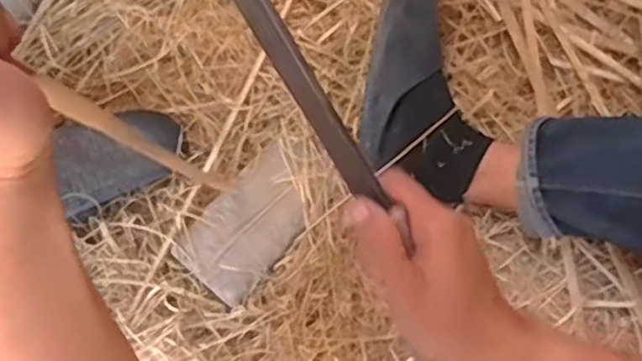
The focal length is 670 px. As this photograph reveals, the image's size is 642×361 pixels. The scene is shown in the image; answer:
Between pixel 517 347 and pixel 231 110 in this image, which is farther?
pixel 231 110

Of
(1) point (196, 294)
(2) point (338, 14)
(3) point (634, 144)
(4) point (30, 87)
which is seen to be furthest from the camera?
(2) point (338, 14)

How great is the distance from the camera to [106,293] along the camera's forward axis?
2.599 feet

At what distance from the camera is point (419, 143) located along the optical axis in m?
0.79

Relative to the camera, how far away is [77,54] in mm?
917

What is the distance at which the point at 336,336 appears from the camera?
75.0cm

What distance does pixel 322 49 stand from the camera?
86.4 centimetres

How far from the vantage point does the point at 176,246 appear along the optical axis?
79.8cm

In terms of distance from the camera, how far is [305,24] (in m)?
0.86

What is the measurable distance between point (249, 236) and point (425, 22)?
0.32m

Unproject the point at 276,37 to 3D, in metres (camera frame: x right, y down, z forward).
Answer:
(-0.025, -0.081, 0.378)

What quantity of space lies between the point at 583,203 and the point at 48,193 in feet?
1.85

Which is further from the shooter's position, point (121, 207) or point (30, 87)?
point (121, 207)

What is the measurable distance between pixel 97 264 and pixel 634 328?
24.38 inches

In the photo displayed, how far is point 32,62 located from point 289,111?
1.132 ft

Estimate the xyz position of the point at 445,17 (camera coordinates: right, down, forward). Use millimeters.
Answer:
(162, -212, 872)

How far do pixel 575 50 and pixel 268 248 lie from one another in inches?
18.05

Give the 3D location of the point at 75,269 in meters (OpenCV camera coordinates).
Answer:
(-0.098, 0.035, 0.267)

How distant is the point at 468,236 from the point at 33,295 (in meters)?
0.25

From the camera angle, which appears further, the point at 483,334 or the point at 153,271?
the point at 153,271

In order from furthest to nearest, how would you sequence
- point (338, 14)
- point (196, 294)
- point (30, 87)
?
point (338, 14)
point (196, 294)
point (30, 87)

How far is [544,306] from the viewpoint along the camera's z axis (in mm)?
810

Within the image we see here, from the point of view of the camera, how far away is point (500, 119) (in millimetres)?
843
